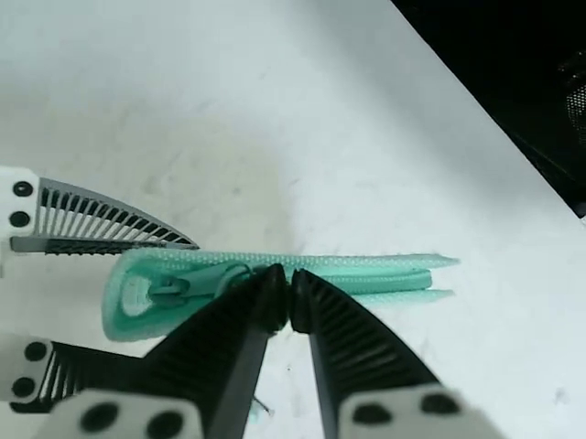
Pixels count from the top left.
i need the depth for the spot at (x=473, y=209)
0.391 metres
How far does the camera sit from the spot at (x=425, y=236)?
0.371 metres
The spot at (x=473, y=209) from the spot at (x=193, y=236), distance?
0.258 metres
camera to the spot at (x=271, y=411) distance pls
0.308 metres
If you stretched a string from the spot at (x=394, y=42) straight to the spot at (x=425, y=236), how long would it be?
0.189 metres
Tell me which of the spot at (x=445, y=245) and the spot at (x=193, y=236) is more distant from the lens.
The spot at (x=445, y=245)
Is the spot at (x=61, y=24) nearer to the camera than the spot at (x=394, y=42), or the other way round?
The spot at (x=61, y=24)
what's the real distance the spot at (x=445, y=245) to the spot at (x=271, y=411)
0.205 metres
